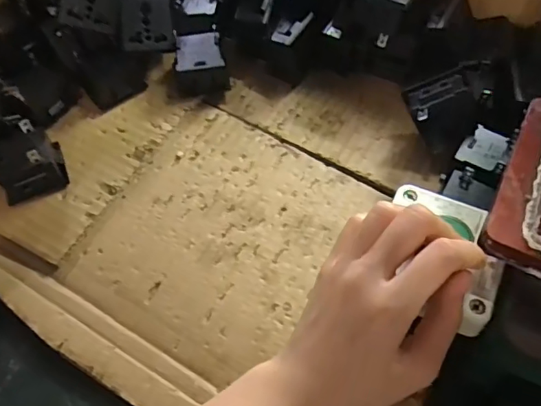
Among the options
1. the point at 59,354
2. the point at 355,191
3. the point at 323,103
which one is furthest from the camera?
the point at 323,103

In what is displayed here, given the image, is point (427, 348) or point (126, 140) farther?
point (126, 140)

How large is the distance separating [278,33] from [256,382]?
24.2 centimetres

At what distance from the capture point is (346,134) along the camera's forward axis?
395mm

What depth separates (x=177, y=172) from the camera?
0.375 meters

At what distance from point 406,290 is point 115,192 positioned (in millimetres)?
212

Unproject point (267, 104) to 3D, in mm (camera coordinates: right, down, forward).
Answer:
(-3, -75, 409)

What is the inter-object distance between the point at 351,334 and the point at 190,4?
0.288 m

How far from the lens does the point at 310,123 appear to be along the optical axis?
399mm

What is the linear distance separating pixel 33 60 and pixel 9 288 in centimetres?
17.0

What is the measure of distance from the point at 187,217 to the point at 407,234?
0.530ft

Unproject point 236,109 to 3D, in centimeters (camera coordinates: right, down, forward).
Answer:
(-2.6, -7.1, 40.5)

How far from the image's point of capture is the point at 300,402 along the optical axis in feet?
0.859

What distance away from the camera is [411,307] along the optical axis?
0.240 m

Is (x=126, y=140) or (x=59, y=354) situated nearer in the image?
(x=59, y=354)

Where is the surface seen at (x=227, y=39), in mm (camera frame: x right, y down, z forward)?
(-33, -126, 411)

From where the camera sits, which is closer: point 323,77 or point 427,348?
point 427,348

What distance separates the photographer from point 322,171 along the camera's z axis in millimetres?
380

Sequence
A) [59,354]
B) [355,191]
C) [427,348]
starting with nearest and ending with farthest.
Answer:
1. [427,348]
2. [59,354]
3. [355,191]

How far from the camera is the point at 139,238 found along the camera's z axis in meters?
0.347

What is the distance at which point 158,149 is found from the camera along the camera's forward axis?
381 mm

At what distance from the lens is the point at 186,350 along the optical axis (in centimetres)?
31.6

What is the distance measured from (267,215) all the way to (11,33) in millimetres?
227
